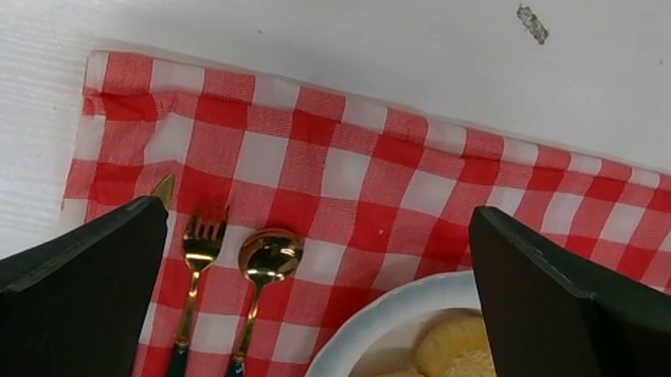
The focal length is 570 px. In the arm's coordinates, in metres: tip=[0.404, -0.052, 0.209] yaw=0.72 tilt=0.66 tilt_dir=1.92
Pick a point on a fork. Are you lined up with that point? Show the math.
Fork: at (203, 236)
Spot straight below the gripper: (240, 91)
Gap right in the picture ≈ -0.025 m
Gap up in the picture ≈ -0.088 m
Picture right, in the arm's axes = (cos(yaw), sin(yaw)) = (cos(0.72), sin(0.72)) = (0.752, 0.659)
Picture up, in the arm's axes = (-sin(yaw), cos(yaw)) = (-0.659, 0.752)
Move = gap right × picture right + gap up × picture up = -0.025 × (0.752, 0.659) + (-0.088) × (-0.659, 0.752) = (0.039, -0.083) m
Goal = tip + move = (0.404, -0.052) + (0.039, -0.083) = (0.443, -0.135) m
Distance to move = √(0.039² + (-0.083)²) = 0.092 m
Lined up (within 0.02 m)? 0.092 ≥ 0.02, so no
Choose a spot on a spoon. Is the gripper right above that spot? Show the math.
Spoon: at (271, 252)
Spot straight below the gripper: (240, 91)
Gap right in the picture ≈ 0.014 m
Gap up in the picture ≈ -0.096 m
Picture right, in the arm's axes = (cos(yaw), sin(yaw)) = (cos(0.72), sin(0.72)) = (0.752, 0.659)
Picture up, in the arm's axes = (-sin(yaw), cos(yaw)) = (-0.659, 0.752)
Move = gap right × picture right + gap up × picture up = 0.014 × (0.752, 0.659) + (-0.096) × (-0.659, 0.752) = (0.074, -0.063) m
Goal = tip + move = (0.404, -0.052) + (0.074, -0.063) = (0.478, -0.115) m
Distance to move = √(0.074² + (-0.063)²) = 0.097 m
Lined up (within 0.02 m)? 0.097 ≥ 0.02, so no
